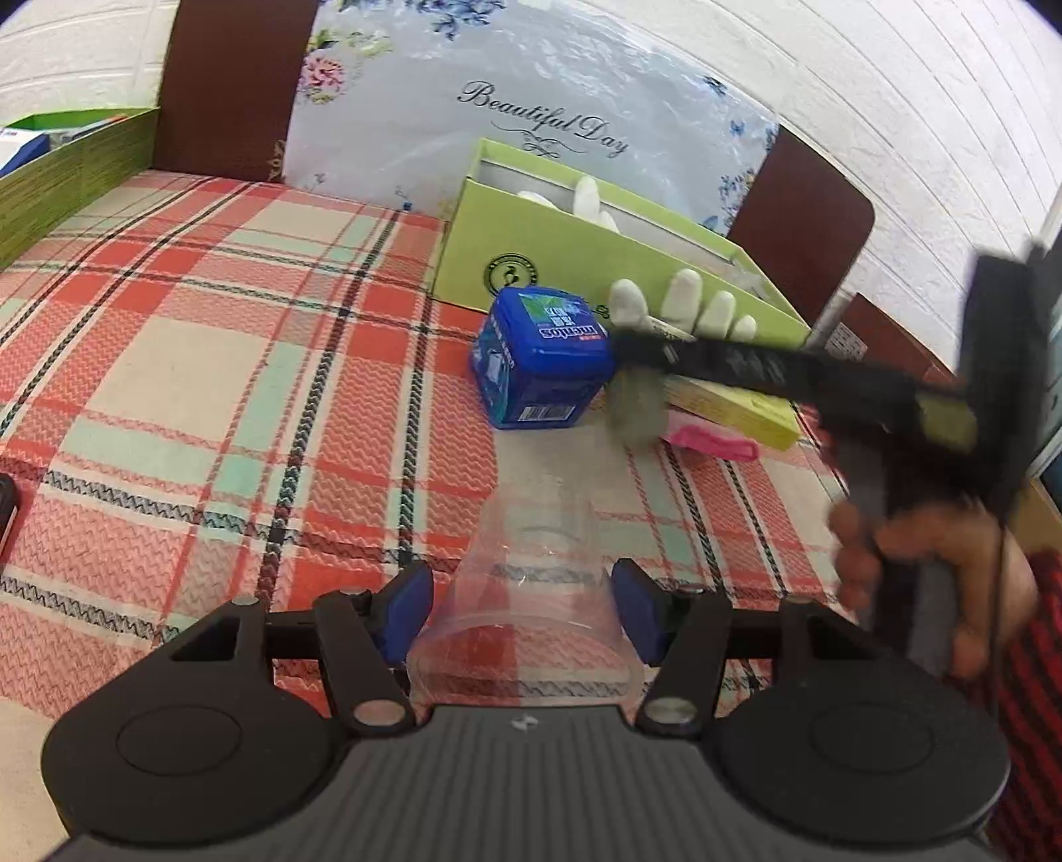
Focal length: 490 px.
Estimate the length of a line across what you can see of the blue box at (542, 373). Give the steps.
Physical size ≈ 7.2 cm
Edge pixels: (539, 287), (544, 427)
Size in the image = sqrt((544 - 539)^2 + (427 - 287)^2) = 140 px
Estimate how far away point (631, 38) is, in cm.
33.9
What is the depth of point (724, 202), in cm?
46.4
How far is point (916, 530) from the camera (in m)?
0.12
